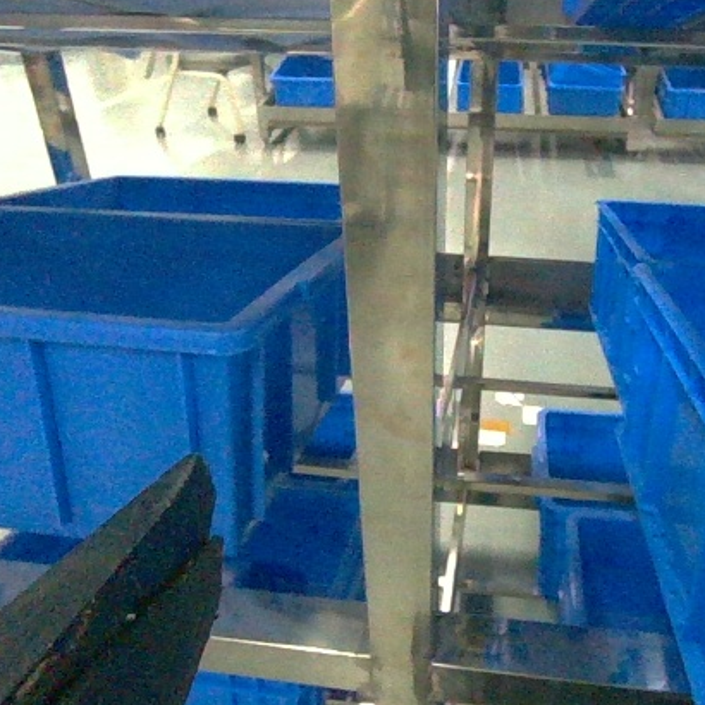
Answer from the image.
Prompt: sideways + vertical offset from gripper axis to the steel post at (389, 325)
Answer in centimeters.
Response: The sideways and vertical offset from the gripper's axis to the steel post at (389, 325) is 3.2 cm to the left and 7.9 cm down.

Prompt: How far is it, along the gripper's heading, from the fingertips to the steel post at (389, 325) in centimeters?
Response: About 17.7 cm.

